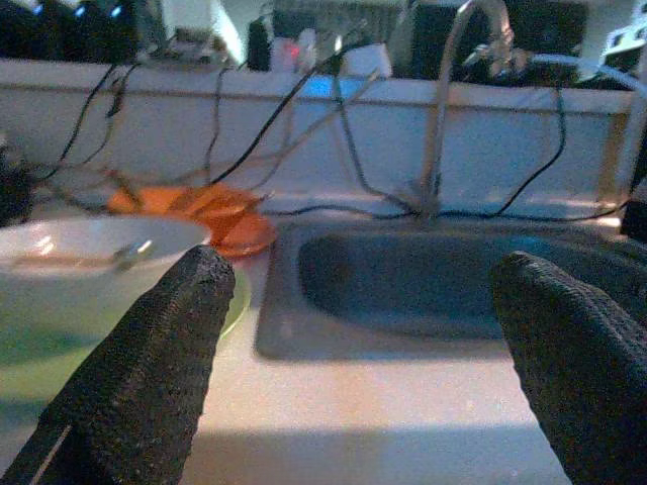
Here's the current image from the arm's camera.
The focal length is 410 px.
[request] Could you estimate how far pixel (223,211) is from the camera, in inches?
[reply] Around 18.4 in.
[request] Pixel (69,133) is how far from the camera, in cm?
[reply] Around 63.6 cm.
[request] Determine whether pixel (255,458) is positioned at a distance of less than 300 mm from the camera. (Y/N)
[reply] Y.
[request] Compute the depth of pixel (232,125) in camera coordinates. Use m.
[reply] Around 0.644 m.
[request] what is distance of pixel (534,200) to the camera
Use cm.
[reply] Around 74.2 cm.
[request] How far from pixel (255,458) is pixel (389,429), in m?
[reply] Around 0.076 m.
